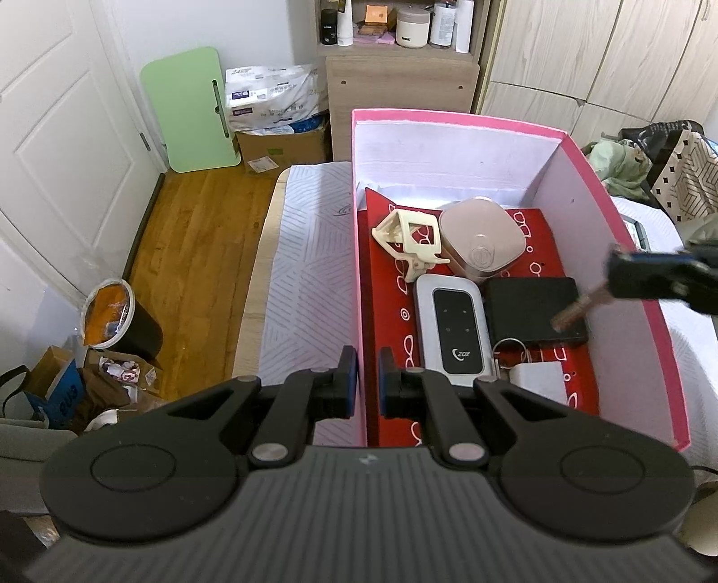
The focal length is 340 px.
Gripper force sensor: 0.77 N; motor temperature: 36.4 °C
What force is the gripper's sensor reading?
The gripper force sensor reads 0.77 N.

From the pink cardboard box @ 603,198, how far is the surface at 409,385? No need to be exact. Reply in plain English.
My estimate is 26 cm.

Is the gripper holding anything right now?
No, there is nothing between the gripper's jaws.

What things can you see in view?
There is a pink-edged box with a cream plastic clip, a round-cornered beige case, a white and black device, a black case and a small white block with a loop in it, plus a bin, a green board, a white door, cardboard boxes and cabinets.

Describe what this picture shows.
A black gripper is in front of an open box with pink edges that holds several small items on a red patterned lining, in a room with a wooden floor, a white door and some cabinets.

What's the z-distance of the pink cardboard box @ 603,198 from the camera? No need to be exact. Reply in plain English.
Roughly 24 cm from the viewpoint.

